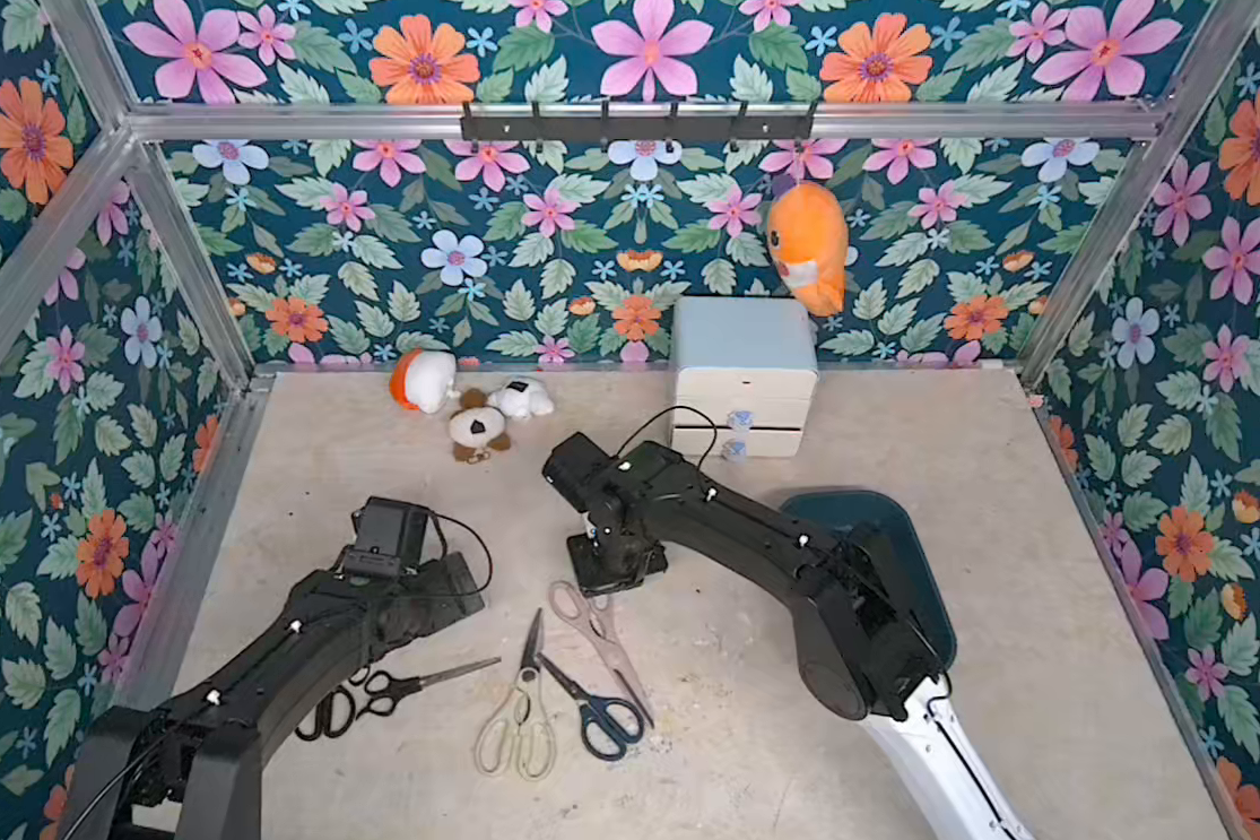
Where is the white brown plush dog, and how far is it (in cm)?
(477, 427), 111.3 cm
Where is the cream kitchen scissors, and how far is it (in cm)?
(521, 738), 87.8 cm
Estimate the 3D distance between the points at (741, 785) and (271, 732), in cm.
52.4
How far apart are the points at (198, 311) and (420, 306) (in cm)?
30.8
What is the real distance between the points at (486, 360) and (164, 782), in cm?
85.4
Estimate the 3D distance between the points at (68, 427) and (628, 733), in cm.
68.7
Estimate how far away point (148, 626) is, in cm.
102.5
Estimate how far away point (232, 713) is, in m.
0.482
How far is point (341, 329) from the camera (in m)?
1.217
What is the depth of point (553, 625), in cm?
96.5
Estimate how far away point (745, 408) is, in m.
1.044
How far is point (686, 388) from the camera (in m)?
1.028
